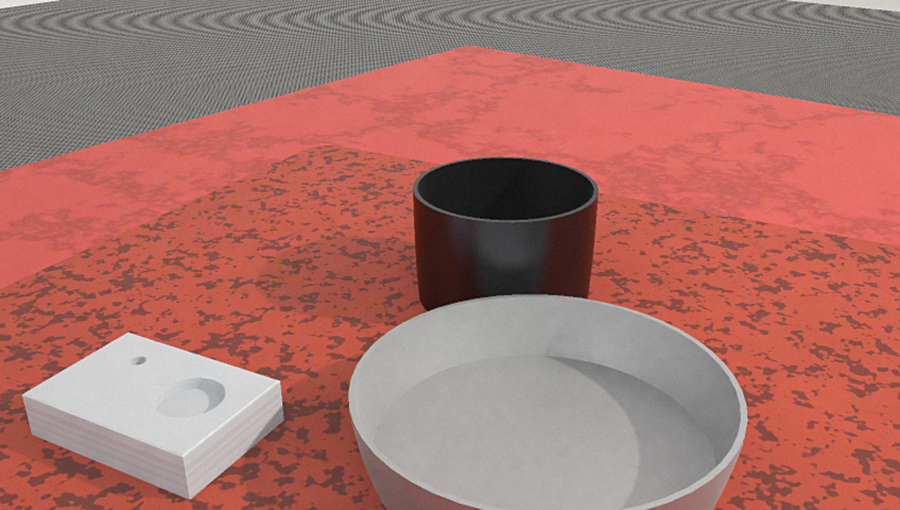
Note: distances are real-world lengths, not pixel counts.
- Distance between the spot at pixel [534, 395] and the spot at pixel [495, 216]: 10.9 cm
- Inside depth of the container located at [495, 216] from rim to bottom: 3.9 cm
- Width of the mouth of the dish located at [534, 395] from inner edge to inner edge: 10.7 cm
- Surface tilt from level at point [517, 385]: 0 degrees
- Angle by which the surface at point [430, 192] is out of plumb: 0 degrees
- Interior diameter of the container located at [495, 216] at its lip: 6.6 cm
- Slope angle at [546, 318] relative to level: 80 degrees
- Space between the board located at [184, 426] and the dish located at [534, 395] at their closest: 2.5 cm
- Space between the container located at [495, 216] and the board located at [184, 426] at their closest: 7.8 cm
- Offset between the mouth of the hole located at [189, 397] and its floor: 0.4 cm
